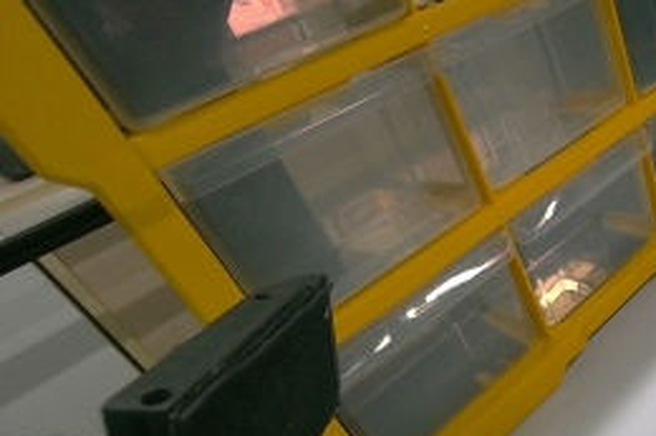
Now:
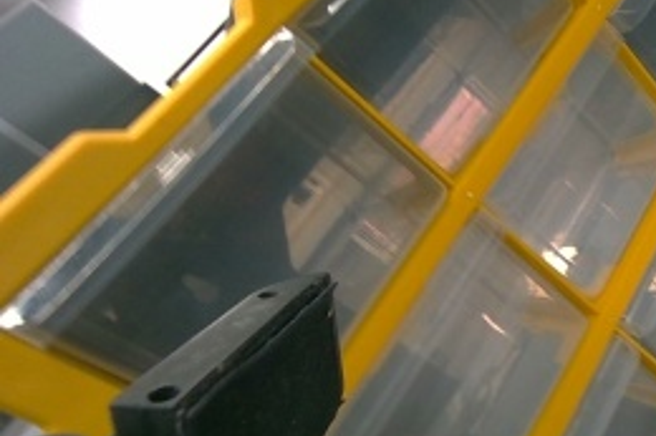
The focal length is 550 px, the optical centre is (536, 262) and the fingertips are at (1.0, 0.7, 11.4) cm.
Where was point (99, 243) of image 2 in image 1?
out of view
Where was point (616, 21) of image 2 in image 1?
out of view
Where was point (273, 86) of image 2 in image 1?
out of view
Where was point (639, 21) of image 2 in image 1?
out of view
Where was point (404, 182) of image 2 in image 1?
[369, 1]
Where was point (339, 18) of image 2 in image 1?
out of view
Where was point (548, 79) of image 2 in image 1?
out of view
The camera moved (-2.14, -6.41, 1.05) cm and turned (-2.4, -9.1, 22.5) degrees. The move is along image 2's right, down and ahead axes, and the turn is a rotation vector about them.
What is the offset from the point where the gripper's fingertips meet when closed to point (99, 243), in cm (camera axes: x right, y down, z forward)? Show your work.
In image 1: out of view, so can't triangulate
Depth by eye ≈ 15.7 cm
Right of the camera = (x − centre x) × depth ÷ focal length = (99 − 536) × 15.7 ÷ 550 = -12.5 cm
Down from the camera = (y − centre y) × depth ÷ focal length = (243 − 262) × 15.7 ÷ 550 = -0.5 cm
Offset = (right, down, depth) − fingertips = (-12.5, -0.5, 15.7) − (1.0, 0.7, 11.4) = (-13.5, -1.2, 4.3) cm
Would closing now pinch that exact spot? no
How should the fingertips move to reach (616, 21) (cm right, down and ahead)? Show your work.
In image 1: out of view, so can't triangulate
Depth by eye ≈ 27.6 cm
Right of the camera = (x − centre x) × depth ÷ focal length = (616 − 536) × 27.6 ÷ 550 = 4.0 cm
Down from the camera = (y − centre y) × depth ÷ focal length = (21 − 262) × 27.6 ÷ 550 = -12.1 cm
Offset = (right, down, depth) − fingertips = (4.0, -12.1, 27.6) − (1.0, 0.7, 11.4) = (3.0, -12.8, 16.2) cm
Would closing now pinch that exact spot? no
